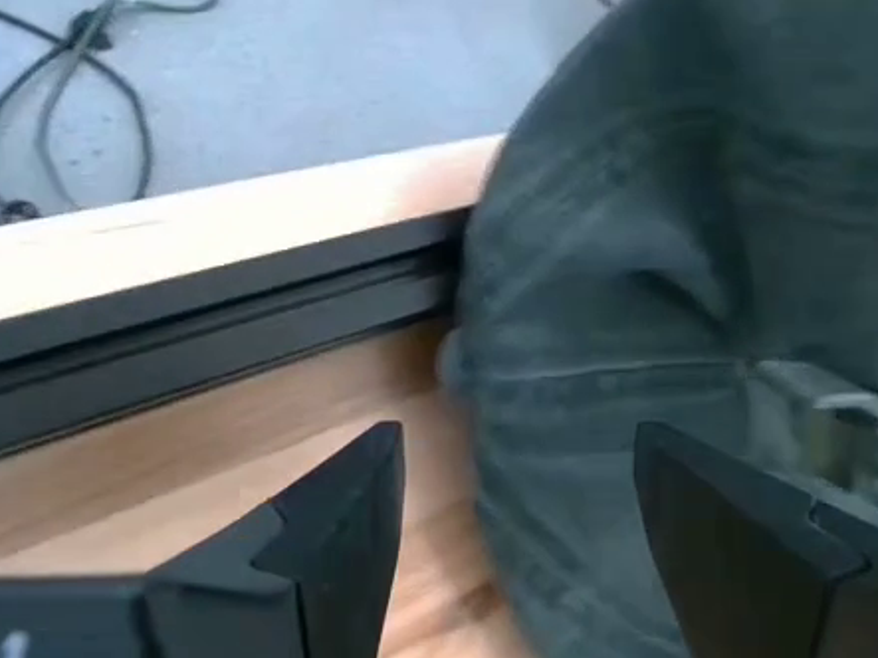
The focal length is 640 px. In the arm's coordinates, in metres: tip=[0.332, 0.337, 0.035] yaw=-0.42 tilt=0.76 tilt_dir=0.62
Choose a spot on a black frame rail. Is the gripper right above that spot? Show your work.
Black frame rail: at (127, 337)
Where the gripper would land: (434, 474)
Error right in the image ≈ -0.065 m
Error up in the image ≈ 0.019 m
Image right, in the arm's axes = (cos(yaw), sin(yaw)) = (cos(-0.42), sin(-0.42)) = (0.913, -0.408)
Image up, in the arm's axes = (-sin(yaw), cos(yaw)) = (0.408, 0.913)
Move = error right * image right + error up * image up = -0.065 * (0.913, -0.408) + 0.019 * (0.408, 0.913) = (-0.052, 0.044) m
Target = tip + move = (0.332, 0.337) + (-0.052, 0.044) = (0.280, 0.381) m
Length of the move = sqrt((-0.052)^2 + 0.044^2) = 0.068 m
Lined up (within 0.02 m)? 0.068 >= 0.02, so no
